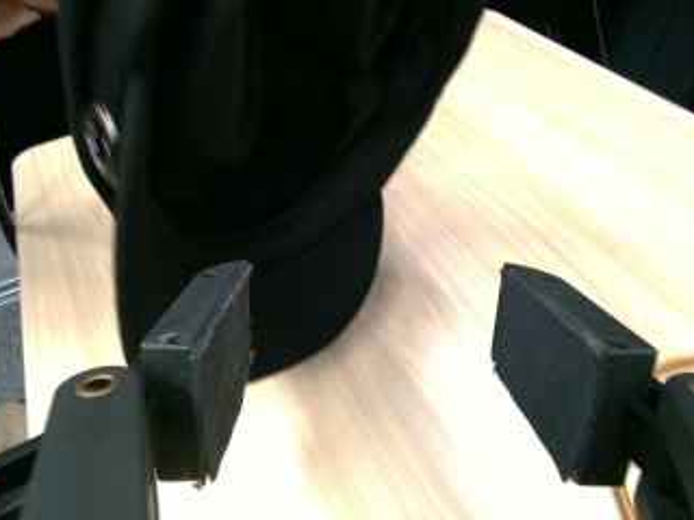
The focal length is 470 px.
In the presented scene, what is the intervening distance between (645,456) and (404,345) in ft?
0.785

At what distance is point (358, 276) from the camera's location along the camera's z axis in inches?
11.97

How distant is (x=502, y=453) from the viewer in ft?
0.857

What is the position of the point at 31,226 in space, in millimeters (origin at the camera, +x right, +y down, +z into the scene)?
(-276, -29, 398)

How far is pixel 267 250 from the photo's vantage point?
0.263 metres

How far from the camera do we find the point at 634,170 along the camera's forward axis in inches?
16.07

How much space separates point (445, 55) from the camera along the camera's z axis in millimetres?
246

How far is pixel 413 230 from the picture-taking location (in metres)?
0.374

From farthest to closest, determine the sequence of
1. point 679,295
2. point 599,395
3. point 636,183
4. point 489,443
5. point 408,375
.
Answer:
point 636,183
point 679,295
point 408,375
point 489,443
point 599,395

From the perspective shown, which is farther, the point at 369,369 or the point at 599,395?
the point at 369,369

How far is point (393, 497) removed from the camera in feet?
0.816

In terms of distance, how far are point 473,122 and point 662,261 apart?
208mm

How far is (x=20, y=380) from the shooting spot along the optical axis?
1022mm

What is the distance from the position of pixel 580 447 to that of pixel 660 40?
156.5 centimetres

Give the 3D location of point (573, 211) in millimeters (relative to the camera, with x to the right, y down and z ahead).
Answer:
(179, -39, 380)

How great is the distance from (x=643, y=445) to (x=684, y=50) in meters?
1.550

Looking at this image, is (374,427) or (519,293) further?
(374,427)

